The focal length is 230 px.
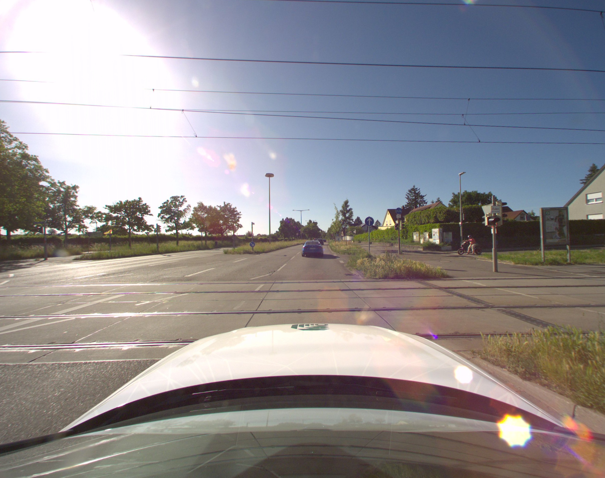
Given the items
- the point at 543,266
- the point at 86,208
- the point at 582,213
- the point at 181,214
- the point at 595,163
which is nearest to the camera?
the point at 543,266

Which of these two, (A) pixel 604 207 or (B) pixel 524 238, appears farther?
(A) pixel 604 207

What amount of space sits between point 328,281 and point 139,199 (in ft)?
148

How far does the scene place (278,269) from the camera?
11699mm

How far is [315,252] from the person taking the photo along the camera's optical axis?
60.9 ft

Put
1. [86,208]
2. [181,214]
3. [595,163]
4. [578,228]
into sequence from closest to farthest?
1. [578,228]
2. [86,208]
3. [181,214]
4. [595,163]

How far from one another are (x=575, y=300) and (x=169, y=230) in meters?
55.7

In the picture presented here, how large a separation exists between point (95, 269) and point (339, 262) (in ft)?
48.1

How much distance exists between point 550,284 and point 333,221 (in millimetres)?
38483

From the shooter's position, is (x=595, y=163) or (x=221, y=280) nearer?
(x=221, y=280)

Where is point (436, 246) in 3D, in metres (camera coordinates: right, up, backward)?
(12.36, -0.82, -21.57)

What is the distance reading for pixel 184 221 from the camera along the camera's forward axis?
47.6 m

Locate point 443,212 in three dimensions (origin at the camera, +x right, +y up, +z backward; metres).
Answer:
(14.95, 2.73, -24.74)

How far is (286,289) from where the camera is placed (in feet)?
23.8

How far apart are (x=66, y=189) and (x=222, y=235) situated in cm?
3336

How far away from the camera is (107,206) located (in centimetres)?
3795

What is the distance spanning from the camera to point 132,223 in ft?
130

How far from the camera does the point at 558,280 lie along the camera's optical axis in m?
8.13

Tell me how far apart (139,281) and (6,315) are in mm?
4171

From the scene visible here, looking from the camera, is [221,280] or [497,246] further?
[497,246]

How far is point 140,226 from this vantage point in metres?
42.0

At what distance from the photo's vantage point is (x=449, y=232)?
22.0 m

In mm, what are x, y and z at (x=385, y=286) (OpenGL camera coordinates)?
(2567, -1582, -7353)
